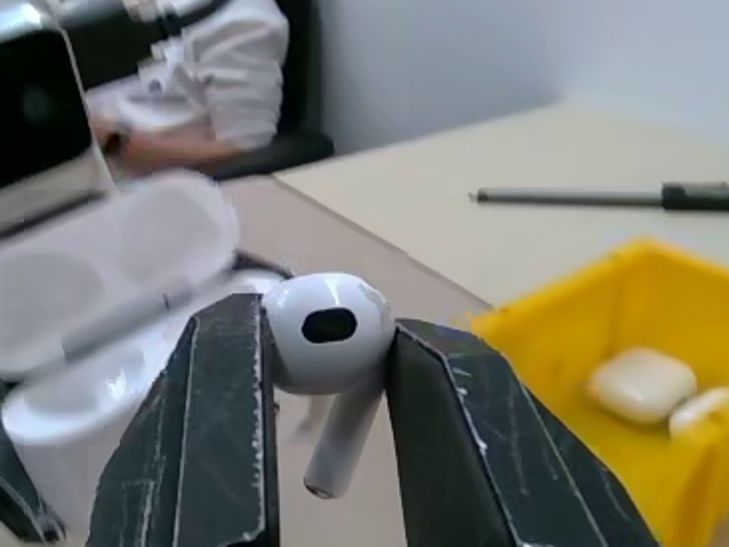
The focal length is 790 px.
<question>I'm checking: the earbud at pixel <324, 350> further than 0.041 m from the camera? Yes or no?</question>
<answer>Yes</answer>
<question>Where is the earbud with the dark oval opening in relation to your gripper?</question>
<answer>The earbud is between the two dark jaws of your gripper.</answer>
<question>In the actual world, the earbud at pixel <324, 350> is how far from the surface at <264, 352>? Round it. Reply in plain English.</question>
<answer>It's about 0.02 m.</answer>
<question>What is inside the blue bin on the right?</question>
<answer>The bin on the right is yellow, not blue, and it holds smooth white objects.</answer>
<question>Which one's further back, the surface at <336, 248> or the surface at <264, 352>? Reply in plain English.</question>
<answer>That's the surface at <336, 248>.</answer>
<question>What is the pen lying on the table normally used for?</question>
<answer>Writing</answer>
